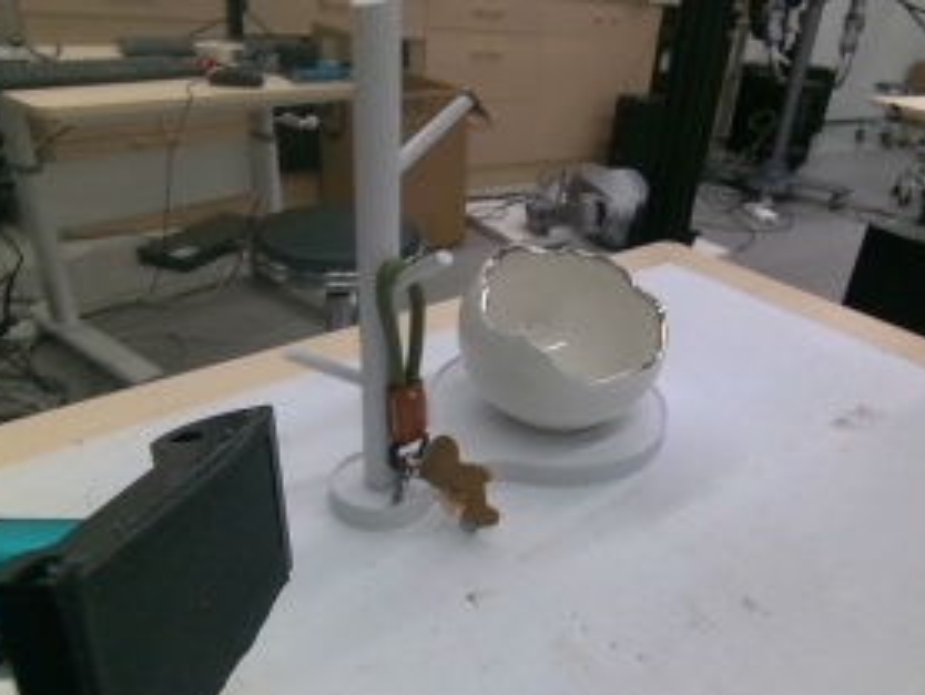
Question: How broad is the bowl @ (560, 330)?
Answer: 5.2 in

